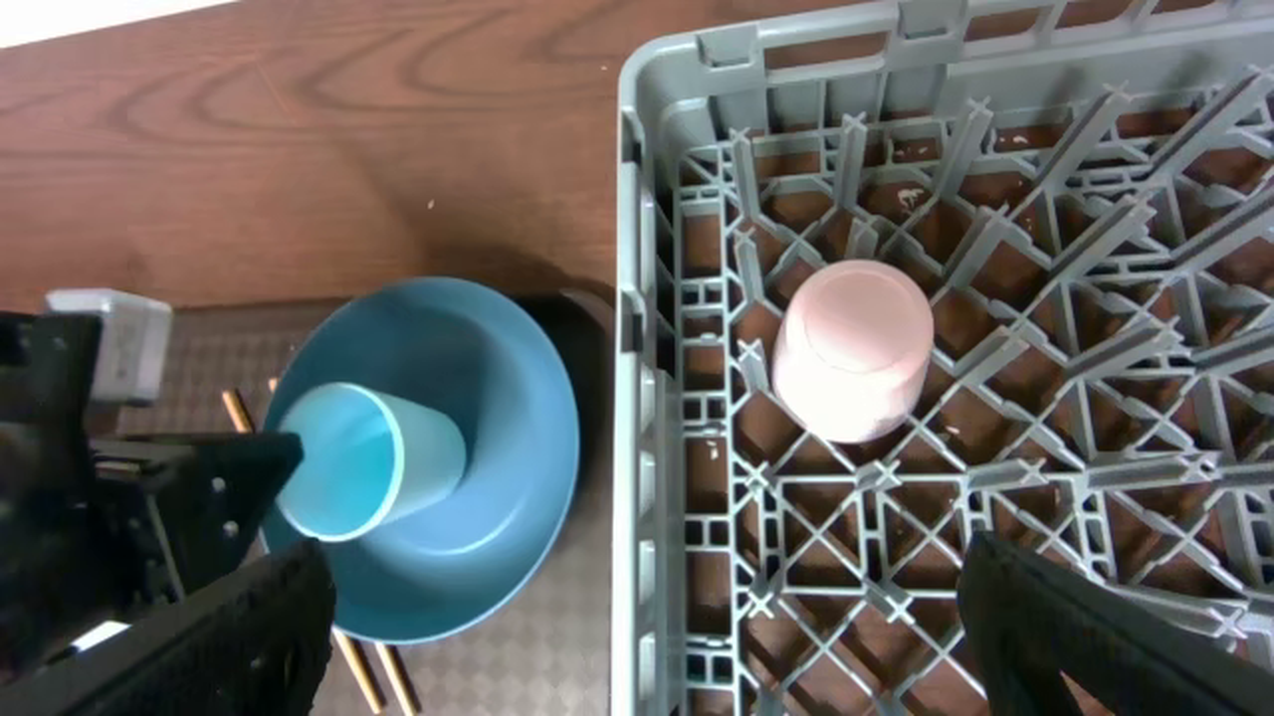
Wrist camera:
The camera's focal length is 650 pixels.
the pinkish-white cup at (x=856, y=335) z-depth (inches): 10.0
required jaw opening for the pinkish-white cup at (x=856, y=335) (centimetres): 5.8
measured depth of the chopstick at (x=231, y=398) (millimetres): 447
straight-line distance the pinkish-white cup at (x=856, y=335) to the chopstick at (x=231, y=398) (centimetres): 41.6
